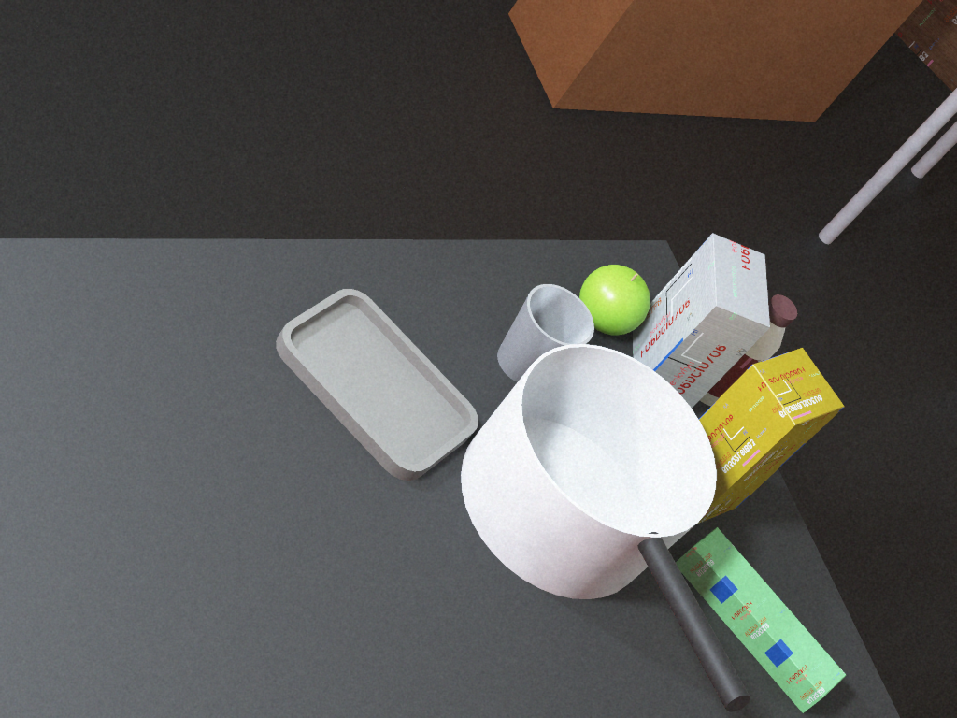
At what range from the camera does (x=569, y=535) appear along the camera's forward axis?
65.64 inches

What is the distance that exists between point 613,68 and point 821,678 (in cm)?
174.2

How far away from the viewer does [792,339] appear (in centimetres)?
331.6

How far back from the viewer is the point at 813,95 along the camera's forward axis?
3.644 m

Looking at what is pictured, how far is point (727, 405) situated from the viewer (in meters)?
1.788

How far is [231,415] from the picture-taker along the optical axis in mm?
1677

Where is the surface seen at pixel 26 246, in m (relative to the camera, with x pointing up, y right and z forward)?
(0.096, -0.387, 1.679)

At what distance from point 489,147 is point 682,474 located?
152.2 cm

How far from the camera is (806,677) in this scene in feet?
5.808

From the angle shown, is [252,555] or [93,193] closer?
[252,555]

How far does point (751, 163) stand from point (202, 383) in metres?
2.049

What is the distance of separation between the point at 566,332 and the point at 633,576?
0.256 meters

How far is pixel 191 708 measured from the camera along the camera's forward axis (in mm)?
1492

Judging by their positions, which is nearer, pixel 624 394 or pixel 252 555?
pixel 252 555

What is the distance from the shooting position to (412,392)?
5.867 ft

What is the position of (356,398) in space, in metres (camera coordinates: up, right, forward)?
(-0.035, -0.109, 1.751)

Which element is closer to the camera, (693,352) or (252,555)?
(252,555)
